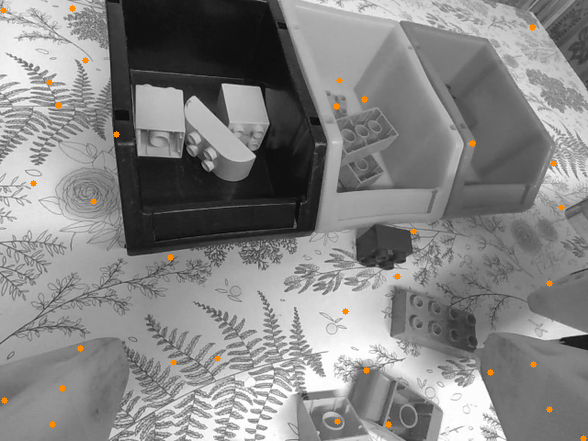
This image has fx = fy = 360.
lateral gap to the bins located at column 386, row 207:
right 6.5 cm
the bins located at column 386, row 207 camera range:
27.2 cm
